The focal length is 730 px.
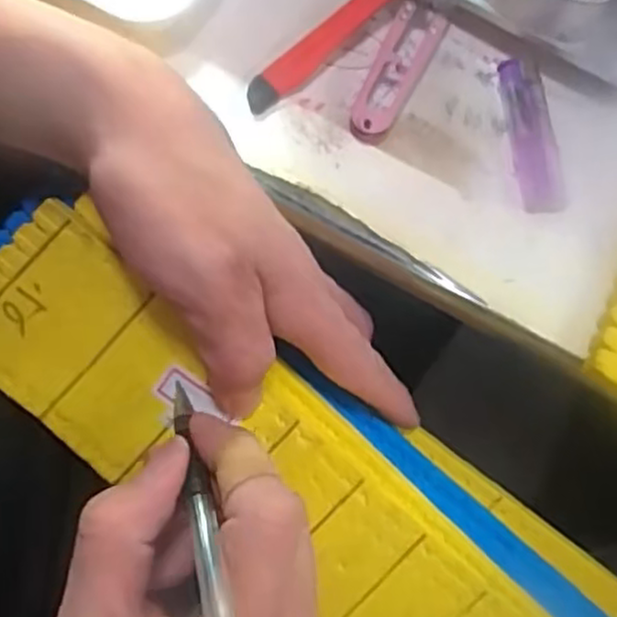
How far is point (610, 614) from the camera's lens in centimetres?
35.7

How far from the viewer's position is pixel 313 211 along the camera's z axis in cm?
30.9

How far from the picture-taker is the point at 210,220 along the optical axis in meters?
0.236

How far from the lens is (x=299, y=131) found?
320 mm

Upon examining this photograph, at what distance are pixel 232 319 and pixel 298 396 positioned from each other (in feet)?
0.231

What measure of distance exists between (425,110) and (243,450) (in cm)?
18.1

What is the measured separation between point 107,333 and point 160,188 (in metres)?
0.076

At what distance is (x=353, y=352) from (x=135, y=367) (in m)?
0.084

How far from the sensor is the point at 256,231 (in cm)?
24.8

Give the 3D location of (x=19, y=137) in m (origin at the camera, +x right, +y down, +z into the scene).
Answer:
(-0.099, -0.059, 0.257)

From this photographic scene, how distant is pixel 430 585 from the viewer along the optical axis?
30.3 centimetres

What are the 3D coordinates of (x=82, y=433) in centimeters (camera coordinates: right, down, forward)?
(-8.8, 4.8, 29.5)

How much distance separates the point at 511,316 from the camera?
0.296m

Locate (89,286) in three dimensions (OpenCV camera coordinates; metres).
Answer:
(-0.082, -0.009, 0.281)

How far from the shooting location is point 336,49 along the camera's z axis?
33.3 centimetres

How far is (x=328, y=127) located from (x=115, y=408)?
0.148 metres

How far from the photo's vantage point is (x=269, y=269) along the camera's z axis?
9.81 inches

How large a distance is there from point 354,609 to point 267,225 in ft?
0.543
